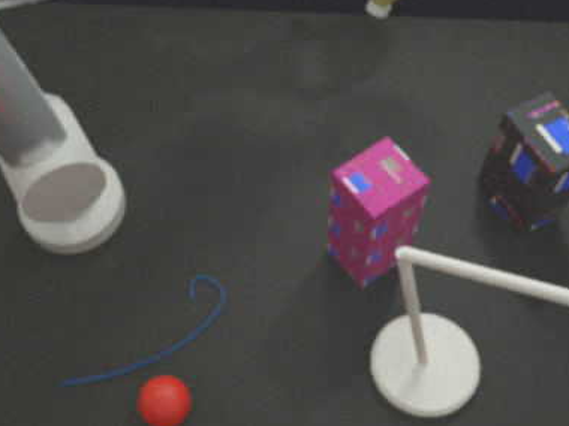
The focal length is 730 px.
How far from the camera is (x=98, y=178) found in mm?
881

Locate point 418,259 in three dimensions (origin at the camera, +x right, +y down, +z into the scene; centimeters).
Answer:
(11.7, 4.1, 65.5)

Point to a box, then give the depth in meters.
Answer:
(536, 163), 0.858 meters

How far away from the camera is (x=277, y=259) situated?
0.963 m

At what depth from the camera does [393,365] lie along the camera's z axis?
34.39 inches

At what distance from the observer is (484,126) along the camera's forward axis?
105.4cm

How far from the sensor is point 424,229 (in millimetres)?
979

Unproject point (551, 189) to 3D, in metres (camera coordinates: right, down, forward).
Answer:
(0.307, -0.027, 0.874)

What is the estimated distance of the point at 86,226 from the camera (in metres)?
0.953

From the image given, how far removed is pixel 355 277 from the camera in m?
0.933

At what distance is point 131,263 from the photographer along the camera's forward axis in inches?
37.96
